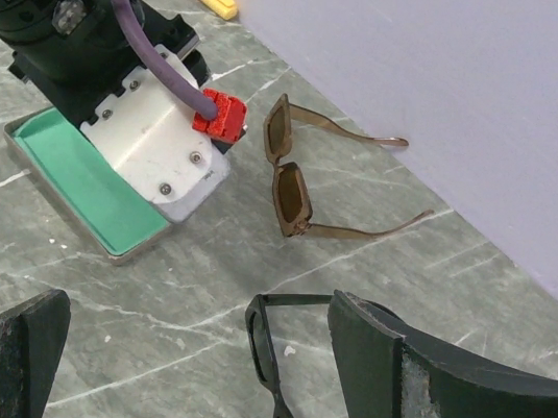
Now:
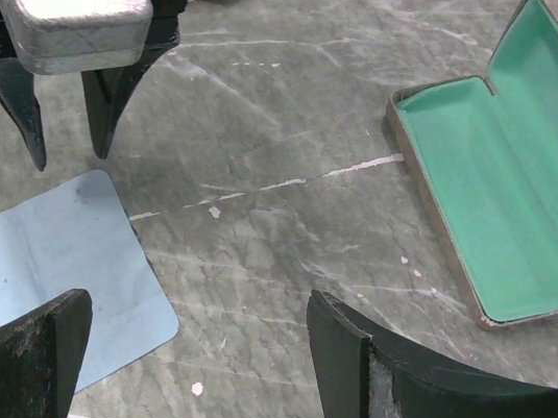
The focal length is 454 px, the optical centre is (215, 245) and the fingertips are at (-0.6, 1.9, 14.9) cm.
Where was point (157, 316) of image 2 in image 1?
out of view
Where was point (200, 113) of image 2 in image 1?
out of view
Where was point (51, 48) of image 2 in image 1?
out of view
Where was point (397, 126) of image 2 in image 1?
[17, 149]
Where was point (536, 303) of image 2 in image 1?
[142, 236]
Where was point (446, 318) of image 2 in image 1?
[92, 268]
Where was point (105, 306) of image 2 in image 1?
out of view
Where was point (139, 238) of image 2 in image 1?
out of view
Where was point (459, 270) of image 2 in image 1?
[88, 234]
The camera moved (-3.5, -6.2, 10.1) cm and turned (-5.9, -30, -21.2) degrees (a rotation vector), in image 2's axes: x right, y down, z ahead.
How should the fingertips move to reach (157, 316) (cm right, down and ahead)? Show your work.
Match in image 1: out of view, so can't triangulate
Depth ≈ 27.9 cm
Right of the camera = (x − centre x) × depth ÷ focal length = (157 − 215) × 27.9 ÷ 454 = -3.6 cm
Down from the camera = (y − centre y) × depth ÷ focal length = (316 − 245) × 27.9 ÷ 454 = 4.4 cm
Offset = (right, down, depth) − fingertips = (-3.6, 4.4, 27.9) − (-0.6, 1.9, 14.9) = (-3.0, 2.5, 13.0) cm
Between the fingers? no
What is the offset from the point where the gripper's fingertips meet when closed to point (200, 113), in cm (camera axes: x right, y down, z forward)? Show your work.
Match in image 1: out of view, so can't triangulate
Depth ≈ 33.2 cm
Right of the camera = (x − centre x) × depth ÷ focal length = (200 − 215) × 33.2 ÷ 454 = -1.1 cm
Down from the camera = (y − centre y) × depth ÷ focal length = (113 − 245) × 33.2 ÷ 454 = -9.7 cm
Offset = (right, down, depth) − fingertips = (-1.1, -9.7, 33.2) − (-0.6, 1.9, 14.9) = (-0.5, -11.6, 18.3) cm
Between the fingers? no
